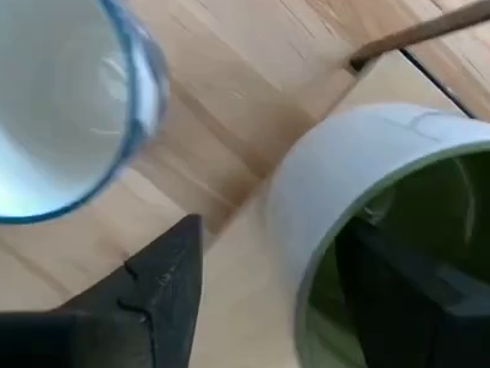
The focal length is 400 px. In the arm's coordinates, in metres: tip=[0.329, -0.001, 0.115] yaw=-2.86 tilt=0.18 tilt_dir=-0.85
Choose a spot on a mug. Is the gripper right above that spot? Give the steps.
Mug: at (423, 236)
Spot straight below the gripper: (271, 193)
Offset right in the image ≈ 0.065 m
Offset up in the image ≈ -0.023 m
Image right, in the arm's axes = (cos(yaw), sin(yaw)) = (cos(-2.86), sin(-2.86)) = (-0.961, -0.278)
Image up, in the arm's axes = (-sin(yaw), cos(yaw)) = (0.278, -0.961)
Move = offset right × image right + offset up × image up = 0.065 × (-0.961, -0.278) + (-0.023) × (0.278, -0.961) = (-0.069, 0.004) m
New position = tip + move = (0.329, -0.001) + (-0.069, 0.004) = (0.260, 0.003) m
Length of the move = √((-0.069)² + 0.004²) = 0.069 m
Lined up (within 0.02 m)? 0.069 ≥ 0.02, so no
